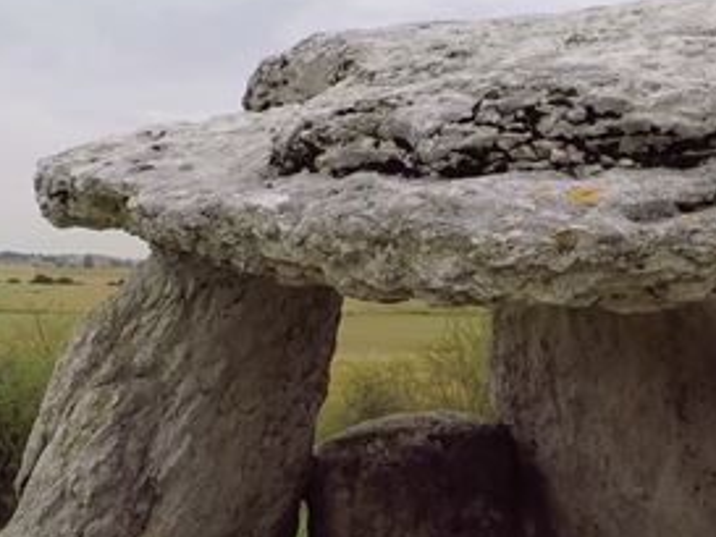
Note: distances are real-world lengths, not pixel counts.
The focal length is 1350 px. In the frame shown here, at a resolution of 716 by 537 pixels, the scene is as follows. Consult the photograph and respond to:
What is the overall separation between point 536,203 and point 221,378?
7.88 ft

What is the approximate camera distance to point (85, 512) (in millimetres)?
5320

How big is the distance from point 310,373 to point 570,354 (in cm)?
127

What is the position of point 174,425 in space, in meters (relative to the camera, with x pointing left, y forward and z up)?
(0.72, 5.46, -0.62)

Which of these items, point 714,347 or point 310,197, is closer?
point 310,197

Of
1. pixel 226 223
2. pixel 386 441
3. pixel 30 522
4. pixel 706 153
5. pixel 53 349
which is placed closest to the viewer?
pixel 706 153

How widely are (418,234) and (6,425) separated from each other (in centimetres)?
1417

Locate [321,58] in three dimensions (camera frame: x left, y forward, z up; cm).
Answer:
(16, 589, 91)

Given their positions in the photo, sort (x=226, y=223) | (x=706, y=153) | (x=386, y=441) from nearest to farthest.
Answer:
(x=706, y=153) → (x=226, y=223) → (x=386, y=441)

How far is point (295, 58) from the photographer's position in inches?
241

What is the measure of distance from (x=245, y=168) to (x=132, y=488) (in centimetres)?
149

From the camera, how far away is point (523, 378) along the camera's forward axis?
262 inches

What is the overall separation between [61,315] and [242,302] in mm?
15674

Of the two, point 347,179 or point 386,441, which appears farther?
point 386,441

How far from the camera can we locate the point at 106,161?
17.4ft

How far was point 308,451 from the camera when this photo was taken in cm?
614

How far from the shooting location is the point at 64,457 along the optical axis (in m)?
5.48

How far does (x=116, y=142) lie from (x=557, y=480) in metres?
2.58

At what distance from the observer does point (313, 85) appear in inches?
231

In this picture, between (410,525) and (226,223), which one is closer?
(226,223)

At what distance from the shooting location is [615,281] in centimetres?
343

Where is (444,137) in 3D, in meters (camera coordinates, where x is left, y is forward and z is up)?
(-0.24, 3.80, 0.37)

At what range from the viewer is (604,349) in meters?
6.17
